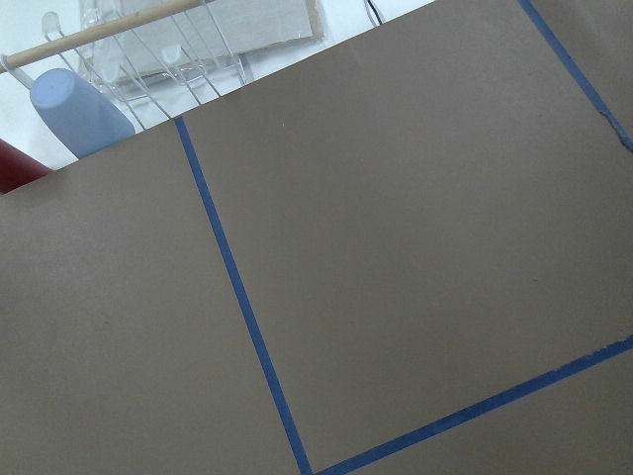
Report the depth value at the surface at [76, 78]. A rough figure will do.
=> About 49 cm from the camera.
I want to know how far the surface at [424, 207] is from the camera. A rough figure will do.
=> Estimated at 46 cm.
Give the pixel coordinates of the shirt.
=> I can't find the shirt in this picture.
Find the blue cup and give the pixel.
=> [80, 110]
